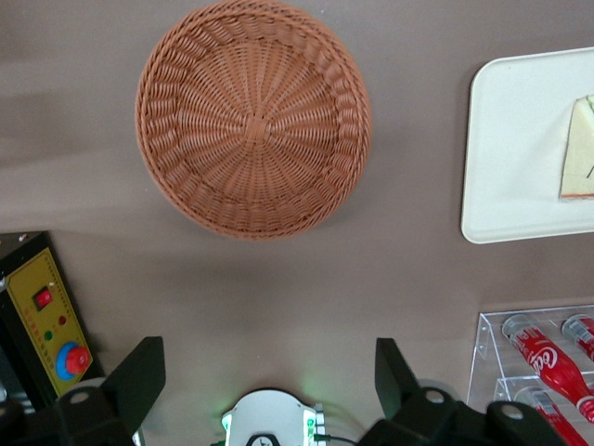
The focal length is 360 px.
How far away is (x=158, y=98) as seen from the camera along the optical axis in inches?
17.47

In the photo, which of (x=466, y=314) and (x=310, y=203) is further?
(x=466, y=314)

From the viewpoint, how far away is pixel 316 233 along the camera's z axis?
566 mm

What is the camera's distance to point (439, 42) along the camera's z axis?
1.501ft

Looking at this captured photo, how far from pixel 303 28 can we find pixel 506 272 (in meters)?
0.49

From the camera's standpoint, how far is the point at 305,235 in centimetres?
56.7

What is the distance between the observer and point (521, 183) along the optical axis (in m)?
0.53

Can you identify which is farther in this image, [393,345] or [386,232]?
[386,232]

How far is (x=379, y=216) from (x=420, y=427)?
47.9 centimetres

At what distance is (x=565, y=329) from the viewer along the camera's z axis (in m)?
0.62

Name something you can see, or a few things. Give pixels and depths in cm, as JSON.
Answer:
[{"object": "dark control box", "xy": [46, 321], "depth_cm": 53.8}]

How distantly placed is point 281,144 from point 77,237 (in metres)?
0.36

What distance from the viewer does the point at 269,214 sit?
1.711 feet

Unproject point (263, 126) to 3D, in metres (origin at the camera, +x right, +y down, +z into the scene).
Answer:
(-0.049, -0.136, 0.486)

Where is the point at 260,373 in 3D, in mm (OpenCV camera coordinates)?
(-75, 278, 684)

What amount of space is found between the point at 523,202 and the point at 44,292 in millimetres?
738

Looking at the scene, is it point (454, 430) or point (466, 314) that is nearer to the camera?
point (454, 430)

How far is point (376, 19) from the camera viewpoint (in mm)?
447
